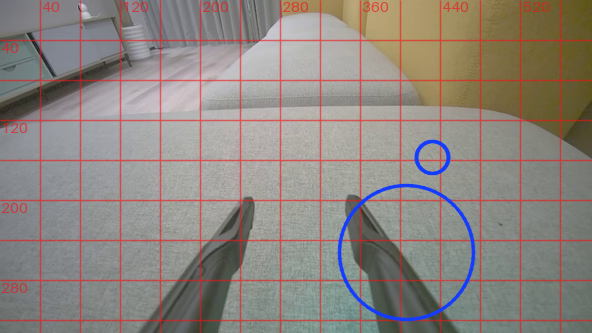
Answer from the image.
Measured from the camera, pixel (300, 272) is 5.8 inches away.
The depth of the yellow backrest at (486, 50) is 16.1 inches.
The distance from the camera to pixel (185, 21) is 121.7 inches.
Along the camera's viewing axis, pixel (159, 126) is 12.7 inches out.
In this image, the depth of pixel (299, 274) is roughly 5.7 inches.
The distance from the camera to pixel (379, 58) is 26.4 inches.
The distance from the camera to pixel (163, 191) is 8.1 inches.
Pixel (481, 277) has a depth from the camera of 5.6 inches.
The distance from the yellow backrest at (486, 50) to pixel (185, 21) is 152.2 inches.
